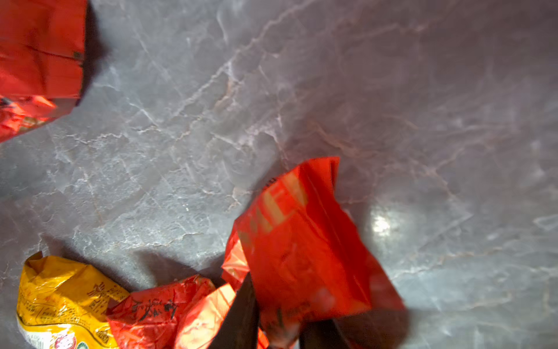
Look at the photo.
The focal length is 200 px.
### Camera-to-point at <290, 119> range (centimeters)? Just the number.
9.1

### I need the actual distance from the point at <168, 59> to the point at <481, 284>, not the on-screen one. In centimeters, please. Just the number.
17.9

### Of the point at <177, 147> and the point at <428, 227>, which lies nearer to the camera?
point at <428, 227>

